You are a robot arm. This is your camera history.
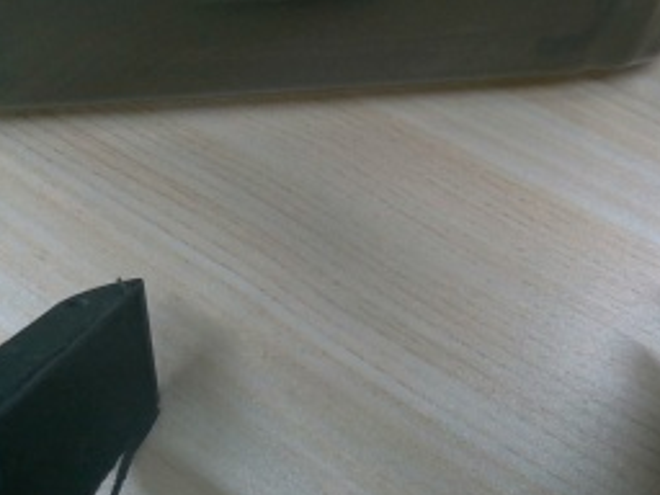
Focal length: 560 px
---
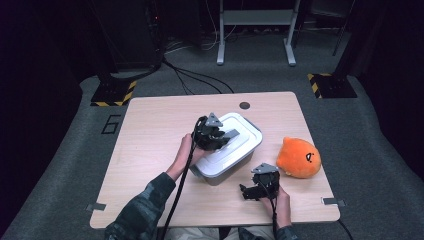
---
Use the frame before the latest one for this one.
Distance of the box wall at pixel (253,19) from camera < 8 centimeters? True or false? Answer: false
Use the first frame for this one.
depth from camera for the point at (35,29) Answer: roughly 9.8 centimeters
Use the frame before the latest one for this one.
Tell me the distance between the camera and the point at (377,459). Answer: roughly 9.3 centimeters
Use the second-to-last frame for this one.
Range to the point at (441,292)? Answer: roughly 10.6 centimeters
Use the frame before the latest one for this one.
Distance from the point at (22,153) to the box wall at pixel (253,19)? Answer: roughly 6.7 centimeters
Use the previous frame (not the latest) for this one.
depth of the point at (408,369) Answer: roughly 10.0 centimeters
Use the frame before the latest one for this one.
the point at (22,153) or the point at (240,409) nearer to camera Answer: the point at (240,409)
